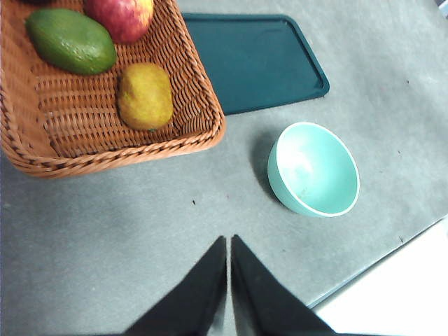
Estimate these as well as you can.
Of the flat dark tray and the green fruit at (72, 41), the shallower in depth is the green fruit.
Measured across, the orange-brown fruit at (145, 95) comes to 5.4 centimeters.
